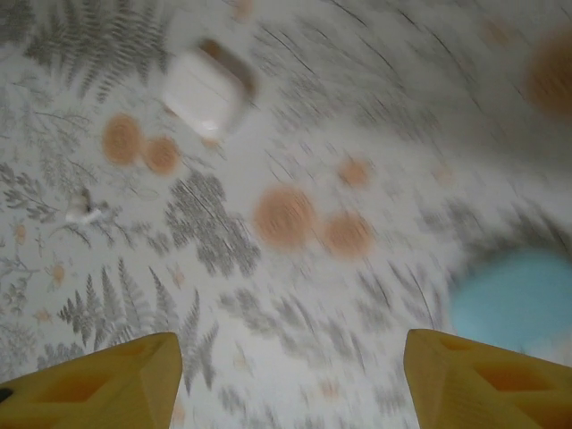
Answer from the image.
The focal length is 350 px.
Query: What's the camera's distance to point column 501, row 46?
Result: ~18.2 centimeters
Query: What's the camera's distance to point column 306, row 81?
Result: ~21.9 centimeters
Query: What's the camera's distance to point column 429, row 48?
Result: ~19.4 centimeters
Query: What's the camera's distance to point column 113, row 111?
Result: ~27.2 centimeters
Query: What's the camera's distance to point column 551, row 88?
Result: ~17.5 centimeters
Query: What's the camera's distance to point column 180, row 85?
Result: ~22.9 centimeters
